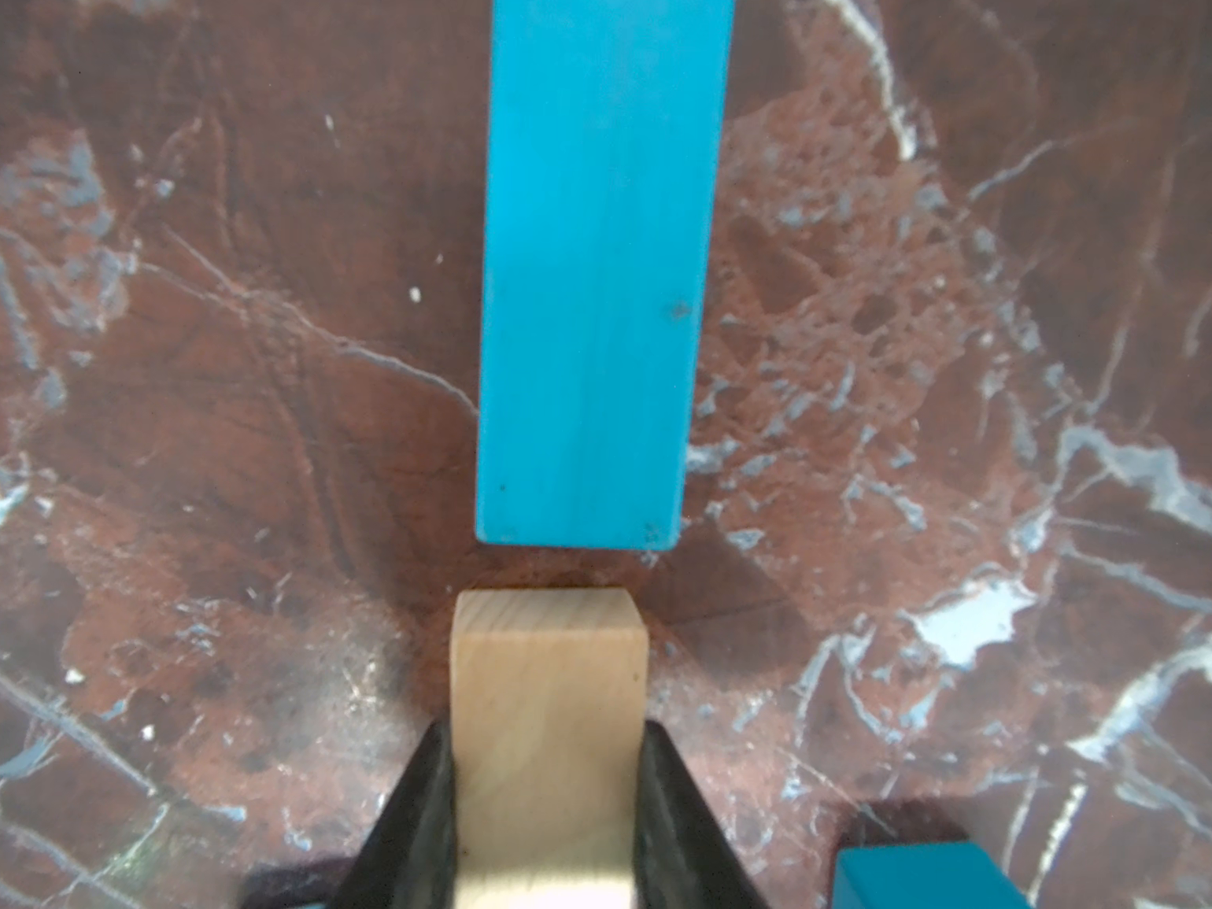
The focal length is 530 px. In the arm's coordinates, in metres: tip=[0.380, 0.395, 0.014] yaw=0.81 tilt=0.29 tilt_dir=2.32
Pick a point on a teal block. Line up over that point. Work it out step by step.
Teal block: pixel (917, 874)
Going straight down, the gripper lands at: (547, 739)
Error right in the picture ~ 0.071 m
Error up in the picture ~ -0.027 m
Picture right, in the arm's axes = (cos(yaw), sin(yaw)) = (cos(0.81), sin(0.81)) = (0.689, 0.724)
Picture up, in the arm's axes = (-sin(yaw), cos(yaw)) = (-0.724, 0.689)
Move = error right * picture right + error up * picture up = 0.071 * (0.689, 0.724) + (-0.027) * (-0.724, 0.689) = (0.068, 0.033) m
Goal = tip + move = (0.380, 0.395) + (0.068, 0.033) = (0.448, 0.428) m
Length of the move = sqrt(0.068**2 + 0.033**2) = 0.076 m
Lined up already (within 0.02 m)? 0.076 >= 0.02, so no
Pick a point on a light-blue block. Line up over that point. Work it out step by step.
Light-blue block: pixel (613, 38)
Going straight down, the gripper lands at: (547, 739)
Error right in the picture ~ 0.007 m
Error up in the picture ~ 0.100 m
Picture right, in the arm's axes = (cos(yaw), sin(yaw)) = (cos(0.81), sin(0.81)) = (0.689, 0.724)
Picture up, in the arm's axes = (-sin(yaw), cos(yaw)) = (-0.724, 0.689)
Move = error right * picture right + error up * picture up = 0.007 * (0.689, 0.724) + 0.100 * (-0.724, 0.689) = (-0.068, 0.074) m
Goal = tip + move = (0.380, 0.395) + (-0.068, 0.074) = (0.312, 0.469) m
Length of the move = sqrt((-0.068)**2 + 0.074**2) = 0.100 m
Lined up already (within 0.02 m)? 0.100 >= 0.02, so no
